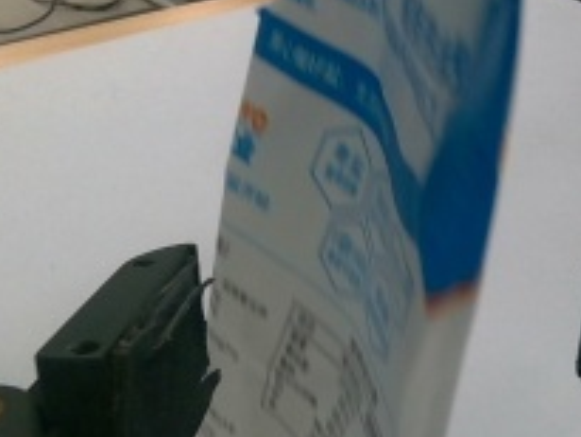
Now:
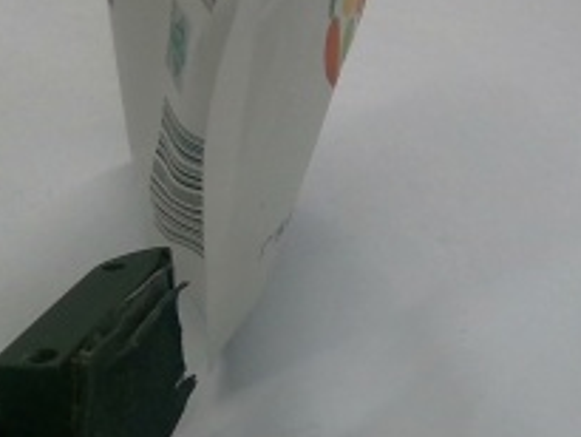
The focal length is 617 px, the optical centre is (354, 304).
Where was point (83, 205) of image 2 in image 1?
out of view
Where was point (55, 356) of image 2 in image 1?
on the gripper
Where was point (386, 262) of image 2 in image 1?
out of view
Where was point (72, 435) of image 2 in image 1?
on the gripper
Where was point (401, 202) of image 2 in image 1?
out of view
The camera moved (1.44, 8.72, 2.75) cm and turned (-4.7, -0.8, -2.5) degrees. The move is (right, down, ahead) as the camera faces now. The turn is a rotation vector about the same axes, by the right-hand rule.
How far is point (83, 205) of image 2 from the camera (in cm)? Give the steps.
In image 1: out of view, so can't triangulate
Depth by eye ≈ 15.8 cm
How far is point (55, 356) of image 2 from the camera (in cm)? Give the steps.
In image 1: it moves with the camera, so can't triangulate
Depth by eye ≈ 7.1 cm
